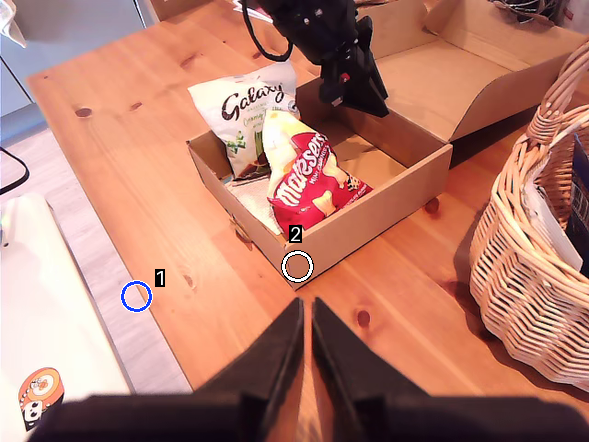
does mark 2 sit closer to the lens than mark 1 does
Yes
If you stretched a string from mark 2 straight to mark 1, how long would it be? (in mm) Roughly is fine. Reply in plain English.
It comes to 183 millimeters.
